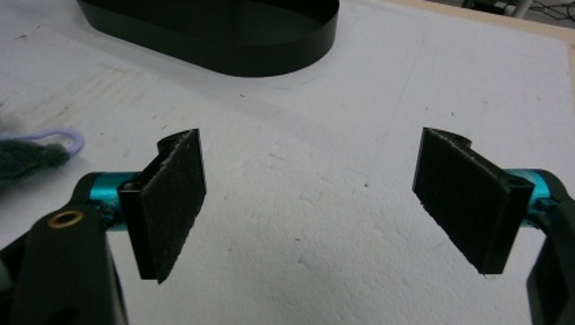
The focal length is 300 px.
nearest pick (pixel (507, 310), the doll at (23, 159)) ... Pixel (507, 310)
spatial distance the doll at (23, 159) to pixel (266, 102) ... 16 centimetres
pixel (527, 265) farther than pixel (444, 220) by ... 6 centimetres
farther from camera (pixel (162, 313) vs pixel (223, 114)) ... Pixel (223, 114)
